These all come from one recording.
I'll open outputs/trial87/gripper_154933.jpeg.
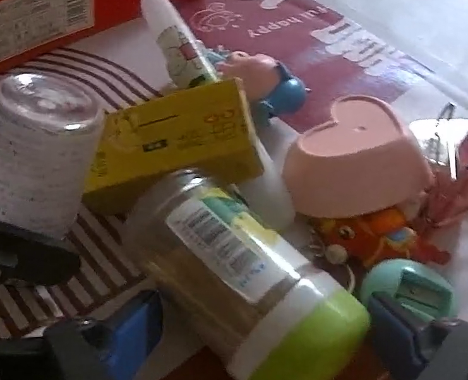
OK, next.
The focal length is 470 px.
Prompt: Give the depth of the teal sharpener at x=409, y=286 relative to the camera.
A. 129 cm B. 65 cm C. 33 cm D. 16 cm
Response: D

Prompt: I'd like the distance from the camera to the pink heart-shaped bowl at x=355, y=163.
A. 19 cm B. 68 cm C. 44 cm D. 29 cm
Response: A

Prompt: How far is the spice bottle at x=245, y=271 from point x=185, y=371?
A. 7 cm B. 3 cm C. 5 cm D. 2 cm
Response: C

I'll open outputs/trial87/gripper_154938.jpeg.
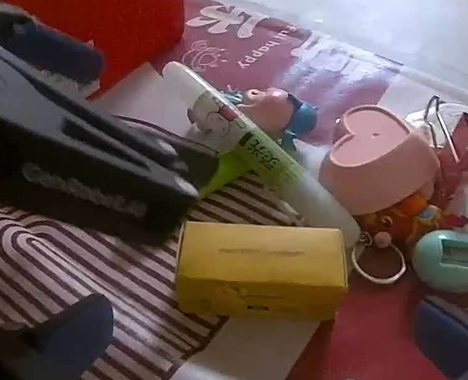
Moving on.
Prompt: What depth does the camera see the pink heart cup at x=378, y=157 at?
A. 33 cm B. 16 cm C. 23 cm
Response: C

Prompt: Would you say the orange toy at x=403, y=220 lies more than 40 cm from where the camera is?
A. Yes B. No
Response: B

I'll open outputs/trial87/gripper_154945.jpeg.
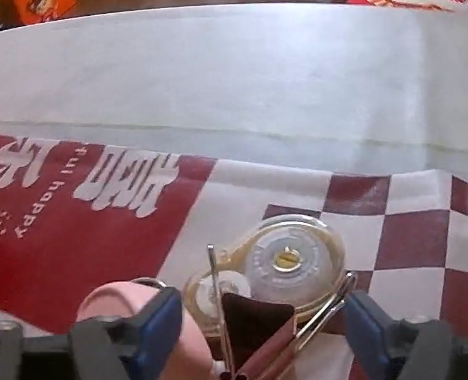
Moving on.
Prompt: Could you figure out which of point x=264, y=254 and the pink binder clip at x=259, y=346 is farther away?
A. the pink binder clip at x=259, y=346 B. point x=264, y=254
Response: B

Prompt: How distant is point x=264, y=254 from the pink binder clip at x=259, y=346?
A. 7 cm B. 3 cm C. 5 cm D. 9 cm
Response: A

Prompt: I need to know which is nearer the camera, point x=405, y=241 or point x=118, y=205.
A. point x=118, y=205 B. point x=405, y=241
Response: B

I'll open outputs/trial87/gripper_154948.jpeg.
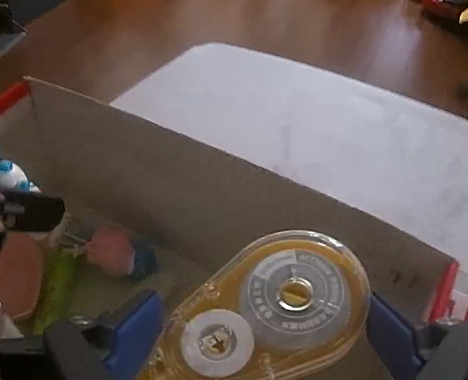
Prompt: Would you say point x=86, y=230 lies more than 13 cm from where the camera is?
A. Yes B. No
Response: A

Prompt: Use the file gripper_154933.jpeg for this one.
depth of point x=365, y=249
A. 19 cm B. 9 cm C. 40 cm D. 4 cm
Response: A

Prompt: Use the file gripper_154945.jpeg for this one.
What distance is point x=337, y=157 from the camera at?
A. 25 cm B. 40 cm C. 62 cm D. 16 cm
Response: A

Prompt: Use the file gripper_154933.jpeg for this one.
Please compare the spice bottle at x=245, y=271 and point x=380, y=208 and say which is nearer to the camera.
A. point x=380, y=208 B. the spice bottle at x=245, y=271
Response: B

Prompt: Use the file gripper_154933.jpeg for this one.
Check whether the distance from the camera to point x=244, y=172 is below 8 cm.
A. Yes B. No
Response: B

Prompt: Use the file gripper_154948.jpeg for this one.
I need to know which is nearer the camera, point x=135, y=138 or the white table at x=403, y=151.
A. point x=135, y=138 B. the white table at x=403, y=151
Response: A

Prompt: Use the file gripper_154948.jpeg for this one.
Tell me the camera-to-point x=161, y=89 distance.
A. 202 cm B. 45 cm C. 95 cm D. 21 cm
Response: B

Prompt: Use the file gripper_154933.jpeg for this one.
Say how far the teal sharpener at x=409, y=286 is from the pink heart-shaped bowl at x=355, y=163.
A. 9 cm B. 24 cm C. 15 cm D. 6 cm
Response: D

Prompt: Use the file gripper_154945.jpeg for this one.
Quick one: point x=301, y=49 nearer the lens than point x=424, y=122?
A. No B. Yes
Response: A

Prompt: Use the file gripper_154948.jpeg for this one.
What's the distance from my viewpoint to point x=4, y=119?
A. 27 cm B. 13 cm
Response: A

